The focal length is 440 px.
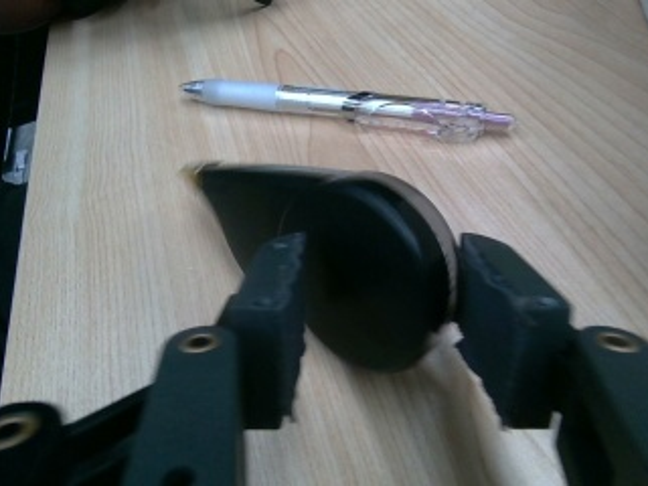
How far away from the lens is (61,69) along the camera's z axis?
25.5cm

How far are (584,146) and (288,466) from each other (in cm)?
14.2

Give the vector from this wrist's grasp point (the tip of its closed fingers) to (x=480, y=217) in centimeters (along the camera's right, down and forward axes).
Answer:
(3.7, -1.5, 3.1)

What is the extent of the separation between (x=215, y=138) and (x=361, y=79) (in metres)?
0.07

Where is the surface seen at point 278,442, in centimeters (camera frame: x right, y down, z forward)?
(-1.1, 5.1, 11.3)

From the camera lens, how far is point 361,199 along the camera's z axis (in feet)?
0.28

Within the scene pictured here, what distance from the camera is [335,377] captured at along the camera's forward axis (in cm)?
12.0

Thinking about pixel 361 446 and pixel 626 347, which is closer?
pixel 626 347

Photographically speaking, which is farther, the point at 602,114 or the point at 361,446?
the point at 602,114

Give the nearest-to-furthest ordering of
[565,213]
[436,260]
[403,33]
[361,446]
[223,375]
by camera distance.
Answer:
1. [223,375]
2. [436,260]
3. [361,446]
4. [565,213]
5. [403,33]

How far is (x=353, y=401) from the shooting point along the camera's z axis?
0.12 meters

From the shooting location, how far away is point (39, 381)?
136mm

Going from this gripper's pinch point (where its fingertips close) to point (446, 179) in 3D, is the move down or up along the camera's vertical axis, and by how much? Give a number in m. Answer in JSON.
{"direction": "up", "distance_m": 0.029}

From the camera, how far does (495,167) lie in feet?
0.51

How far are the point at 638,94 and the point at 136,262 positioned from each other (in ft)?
0.65

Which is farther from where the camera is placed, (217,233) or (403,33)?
(403,33)

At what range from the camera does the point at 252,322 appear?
70mm

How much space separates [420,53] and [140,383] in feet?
0.58

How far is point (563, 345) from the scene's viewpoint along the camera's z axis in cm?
6.7

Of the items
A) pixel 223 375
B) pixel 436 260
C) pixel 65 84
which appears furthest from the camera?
pixel 65 84

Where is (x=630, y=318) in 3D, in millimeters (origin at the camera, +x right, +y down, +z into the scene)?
(83, 20, 114)

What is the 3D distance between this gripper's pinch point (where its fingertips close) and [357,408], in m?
0.04

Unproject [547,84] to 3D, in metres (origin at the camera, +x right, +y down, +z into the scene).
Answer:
(0.092, -0.065, 0.175)

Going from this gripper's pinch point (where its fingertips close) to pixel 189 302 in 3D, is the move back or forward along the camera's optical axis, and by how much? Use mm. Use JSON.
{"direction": "forward", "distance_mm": 32}

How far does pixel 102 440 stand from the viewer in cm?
6.2

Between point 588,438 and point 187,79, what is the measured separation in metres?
0.22
